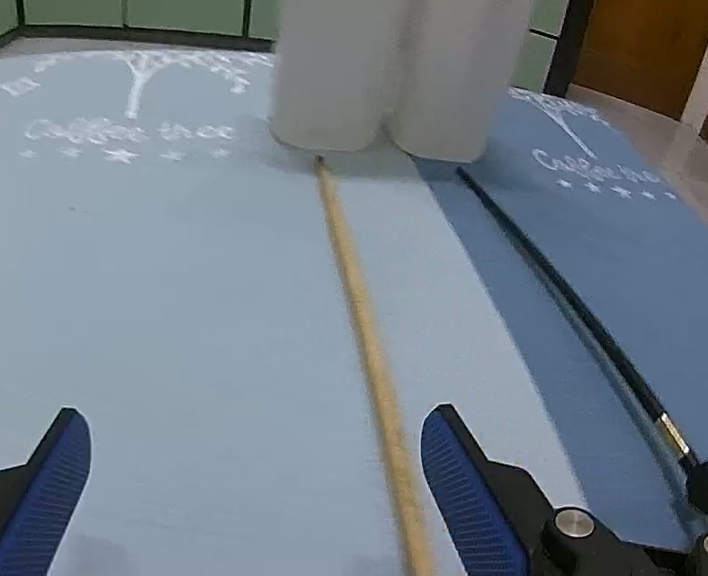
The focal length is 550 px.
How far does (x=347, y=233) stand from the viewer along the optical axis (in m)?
0.264

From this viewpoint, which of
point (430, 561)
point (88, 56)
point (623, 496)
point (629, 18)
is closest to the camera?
point (430, 561)

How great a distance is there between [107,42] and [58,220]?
193.2cm

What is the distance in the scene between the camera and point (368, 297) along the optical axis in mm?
235

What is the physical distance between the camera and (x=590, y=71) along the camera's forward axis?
2338mm

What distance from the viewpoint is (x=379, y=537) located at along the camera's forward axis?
157 millimetres

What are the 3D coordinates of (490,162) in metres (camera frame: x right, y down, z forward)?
(0.094, -0.082, 0.358)

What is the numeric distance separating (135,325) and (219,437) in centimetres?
5.9

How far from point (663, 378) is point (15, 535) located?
0.263 m

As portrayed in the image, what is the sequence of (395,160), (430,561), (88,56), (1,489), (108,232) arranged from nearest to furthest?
(1,489)
(430,561)
(108,232)
(395,160)
(88,56)

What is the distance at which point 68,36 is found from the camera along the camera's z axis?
5.837ft

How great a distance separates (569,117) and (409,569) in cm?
43.0

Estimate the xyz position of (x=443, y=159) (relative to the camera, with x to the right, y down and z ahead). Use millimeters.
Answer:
(59, -81, 344)

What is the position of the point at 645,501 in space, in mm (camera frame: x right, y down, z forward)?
(117, 82, 182)

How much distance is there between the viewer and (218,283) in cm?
22.3

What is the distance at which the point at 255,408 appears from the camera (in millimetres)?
183

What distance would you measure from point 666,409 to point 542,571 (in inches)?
7.45

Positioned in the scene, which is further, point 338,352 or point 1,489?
point 338,352

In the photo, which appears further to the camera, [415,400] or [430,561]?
[415,400]

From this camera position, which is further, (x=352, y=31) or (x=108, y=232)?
(x=352, y=31)

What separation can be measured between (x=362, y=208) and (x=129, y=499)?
0.187 metres

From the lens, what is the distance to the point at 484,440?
19.2cm

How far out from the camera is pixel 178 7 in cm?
172.4
